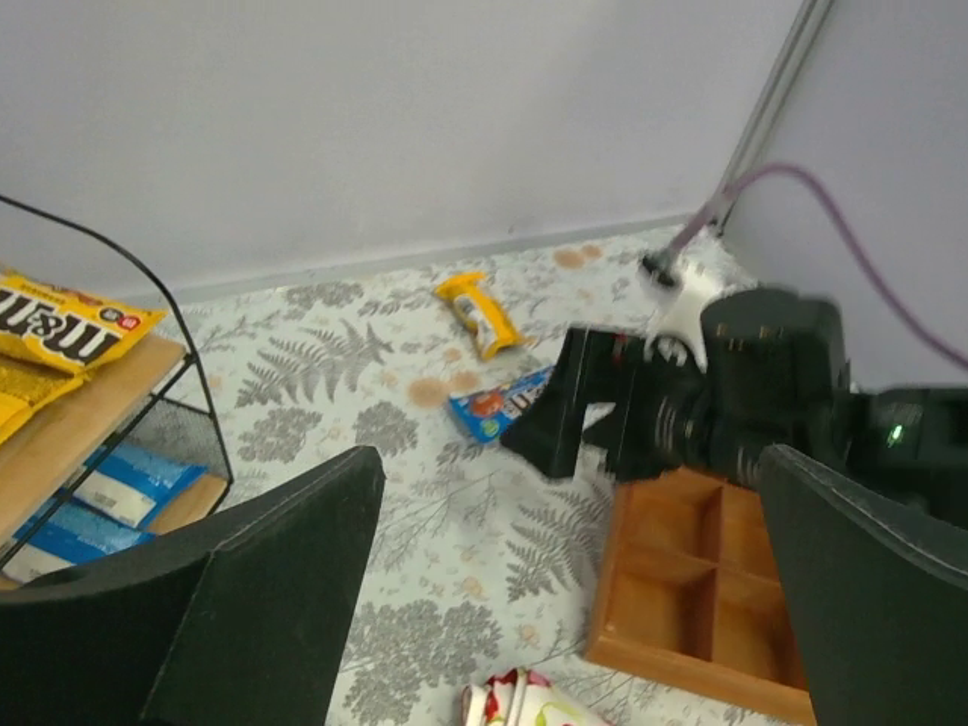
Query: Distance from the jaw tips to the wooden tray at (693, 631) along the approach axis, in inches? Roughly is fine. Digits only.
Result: 4
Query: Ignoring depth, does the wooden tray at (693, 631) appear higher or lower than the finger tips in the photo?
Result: lower
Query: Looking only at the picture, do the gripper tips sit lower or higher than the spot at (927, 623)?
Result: higher
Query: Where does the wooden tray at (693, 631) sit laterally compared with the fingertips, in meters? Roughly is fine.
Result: right 0.09
